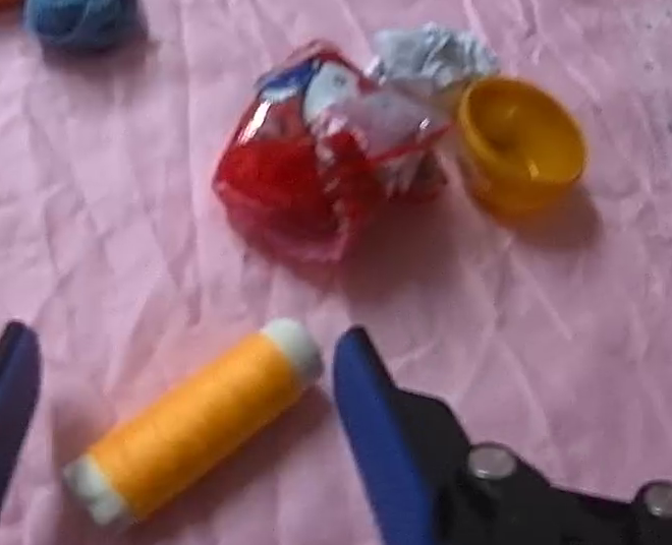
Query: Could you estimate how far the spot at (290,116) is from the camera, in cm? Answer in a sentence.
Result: Along the camera's viewing axis, the spot at (290,116) is 14.5 cm out.
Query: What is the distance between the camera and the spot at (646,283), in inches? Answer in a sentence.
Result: The camera sees the spot at (646,283) at a depth of 7.2 in.
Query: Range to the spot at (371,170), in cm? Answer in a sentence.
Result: Along the camera's viewing axis, the spot at (371,170) is 14.2 cm out.
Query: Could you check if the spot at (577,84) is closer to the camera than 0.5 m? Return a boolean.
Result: true
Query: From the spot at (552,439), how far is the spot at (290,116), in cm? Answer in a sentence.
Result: Taking depth into account, the spot at (552,439) and the spot at (290,116) are 10.4 cm apart.
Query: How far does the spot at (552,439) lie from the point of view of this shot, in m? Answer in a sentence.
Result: From where the picture was taken, the spot at (552,439) is about 0.150 m away.
